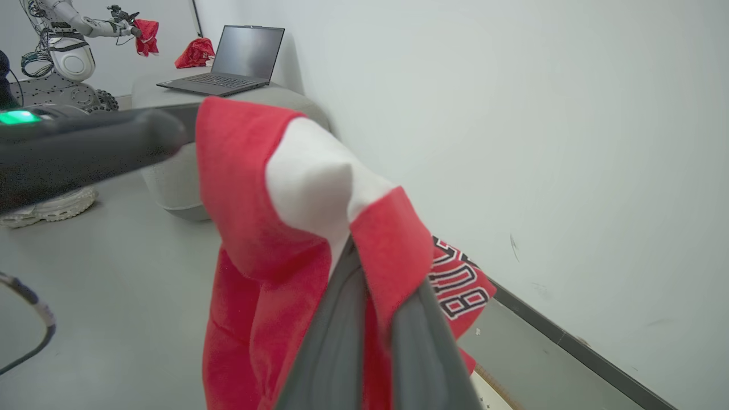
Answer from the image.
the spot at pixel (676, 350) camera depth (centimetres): 37
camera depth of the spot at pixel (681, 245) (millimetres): 322
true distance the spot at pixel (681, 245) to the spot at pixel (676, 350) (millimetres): 175
